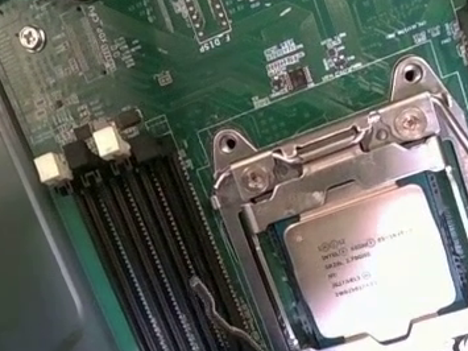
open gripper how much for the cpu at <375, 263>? Approximately 0.043m.
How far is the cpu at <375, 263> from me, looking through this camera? The camera is 0.153m from the cpu at <375, 263>.
